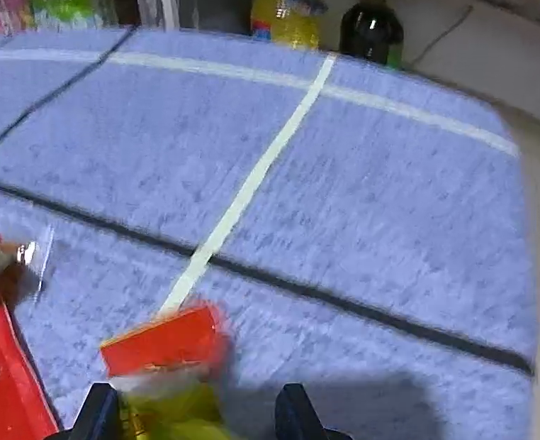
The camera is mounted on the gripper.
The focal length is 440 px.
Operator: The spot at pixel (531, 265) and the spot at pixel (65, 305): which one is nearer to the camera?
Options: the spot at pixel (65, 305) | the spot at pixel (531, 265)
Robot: the spot at pixel (65, 305)
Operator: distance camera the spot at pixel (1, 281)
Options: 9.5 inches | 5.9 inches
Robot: 5.9 inches
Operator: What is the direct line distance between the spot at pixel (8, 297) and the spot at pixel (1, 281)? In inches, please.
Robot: 0.3 inches.
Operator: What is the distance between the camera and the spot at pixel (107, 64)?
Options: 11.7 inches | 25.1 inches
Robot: 11.7 inches
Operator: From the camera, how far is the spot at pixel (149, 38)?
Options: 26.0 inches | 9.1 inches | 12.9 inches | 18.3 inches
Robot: 12.9 inches
